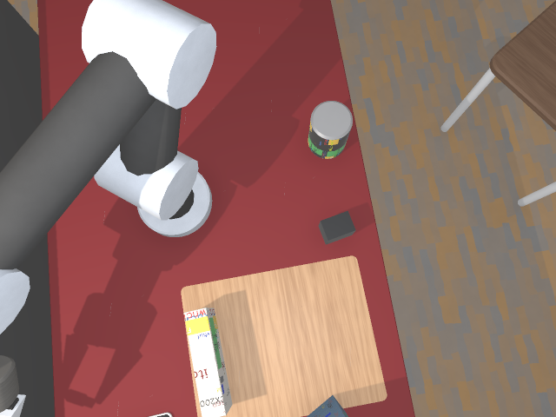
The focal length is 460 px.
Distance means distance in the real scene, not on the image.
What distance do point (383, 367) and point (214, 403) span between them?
304 mm

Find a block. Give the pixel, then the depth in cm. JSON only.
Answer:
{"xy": [336, 228], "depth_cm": 82.8}

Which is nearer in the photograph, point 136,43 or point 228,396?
point 136,43

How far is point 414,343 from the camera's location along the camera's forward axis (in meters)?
1.560

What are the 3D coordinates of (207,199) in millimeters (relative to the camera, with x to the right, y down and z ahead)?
(-131, -17, 862)

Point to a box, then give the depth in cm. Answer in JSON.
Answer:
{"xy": [208, 362], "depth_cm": 74.5}

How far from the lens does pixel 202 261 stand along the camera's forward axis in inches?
34.33

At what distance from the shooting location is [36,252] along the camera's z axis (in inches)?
39.73

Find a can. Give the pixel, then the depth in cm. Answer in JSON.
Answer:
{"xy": [329, 129], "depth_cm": 80.9}

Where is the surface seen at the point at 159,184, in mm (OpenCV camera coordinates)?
(-167, -34, 652)

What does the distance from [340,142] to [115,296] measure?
502 mm

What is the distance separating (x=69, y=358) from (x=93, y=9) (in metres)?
0.616

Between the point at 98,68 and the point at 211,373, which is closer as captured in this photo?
the point at 98,68

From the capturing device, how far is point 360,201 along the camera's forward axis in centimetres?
89.2

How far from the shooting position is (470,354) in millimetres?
1549

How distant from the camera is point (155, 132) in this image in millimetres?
599

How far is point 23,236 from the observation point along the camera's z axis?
521 mm

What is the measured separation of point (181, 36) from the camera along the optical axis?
493 mm

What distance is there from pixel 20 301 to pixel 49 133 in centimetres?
22.0

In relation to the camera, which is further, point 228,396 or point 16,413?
point 228,396
